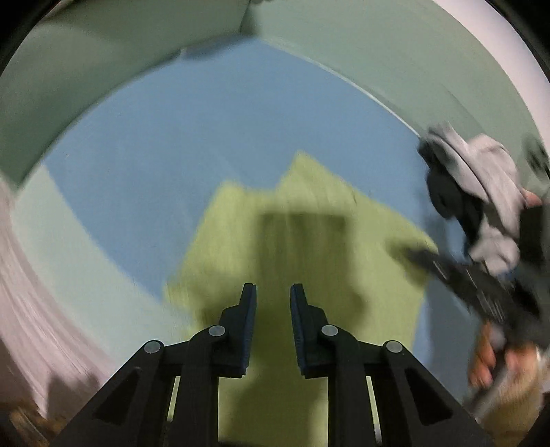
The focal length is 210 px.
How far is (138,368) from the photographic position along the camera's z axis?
0.157 ft

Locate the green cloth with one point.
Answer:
[310, 247]

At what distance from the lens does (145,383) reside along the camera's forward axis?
0.04 m

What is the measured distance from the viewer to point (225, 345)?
0.219 ft

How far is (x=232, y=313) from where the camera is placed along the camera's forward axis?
87mm

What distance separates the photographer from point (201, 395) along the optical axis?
4.3cm

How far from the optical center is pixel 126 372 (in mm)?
45

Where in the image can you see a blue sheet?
(206, 137)

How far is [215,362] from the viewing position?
58 mm
